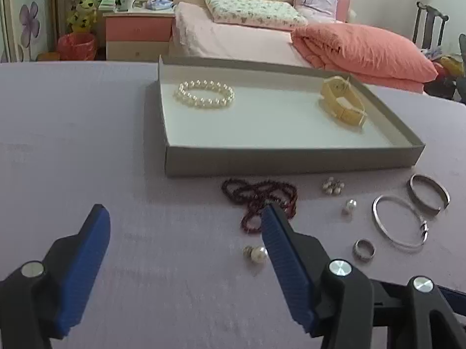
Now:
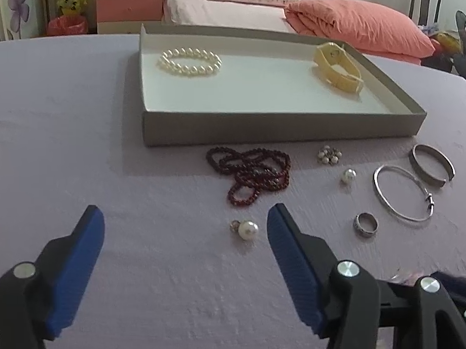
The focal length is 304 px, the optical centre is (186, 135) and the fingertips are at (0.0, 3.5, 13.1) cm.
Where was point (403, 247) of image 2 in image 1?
[398, 270]
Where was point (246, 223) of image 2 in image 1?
[258, 249]
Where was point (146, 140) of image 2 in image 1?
[167, 171]
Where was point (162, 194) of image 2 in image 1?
[181, 221]
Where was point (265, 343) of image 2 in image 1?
out of view
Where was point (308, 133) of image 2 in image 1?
[314, 165]
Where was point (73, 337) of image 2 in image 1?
[93, 347]
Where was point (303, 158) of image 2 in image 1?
[309, 189]
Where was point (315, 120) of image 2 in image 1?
[321, 155]
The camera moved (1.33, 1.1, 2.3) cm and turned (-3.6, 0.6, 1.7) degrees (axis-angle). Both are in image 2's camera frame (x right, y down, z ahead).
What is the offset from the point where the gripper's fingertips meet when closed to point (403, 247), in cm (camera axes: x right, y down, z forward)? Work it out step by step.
Match in image 1: (398, 270)
Lens distortion: too large to triangulate
Depth ~ 18.3 cm
Right of the camera ~ 17.2 cm
Down from the camera ~ 8.9 cm
Offset = (right, down, depth) - fingertips = (17.2, 8.9, 18.3) - (0.0, 3.5, 13.1) = (17.2, 5.4, 5.2) cm
Between the fingers? no
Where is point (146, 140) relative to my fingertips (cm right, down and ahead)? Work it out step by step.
Match in image 1: (167, 171)
Lens distortion: small
Corrected for the turn = (167, 171) rotated by (3.6, -0.6, -1.7) degrees = (165, 152)
Shift in x = 165 - 146 = 19 px
Pixels from centre = 165 - 186 = -21 px
Depth = (focal length * move right - pixels from centre * move ahead) / shift = (304 * 1.33 - (-21) * 2.3) / 19 = (404.32 - (-48.3)) / 19 = 452.62 / 19 = 23.8 cm
Right of the camera = (x - centre x) * depth / focal length = (146 - 186) * 23.8 / 304 = -3.1 cm
Down from the camera = (y - centre y) * depth / focal length = (140 - 135) * 23.8 / 304 = 0.4 cm
Offset = (right, down, depth) - fingertips = (-3.1, 0.4, 23.8) - (0.0, 3.5, 13.1) = (-3.1, -3.1, 10.7) cm
Between the fingers? no
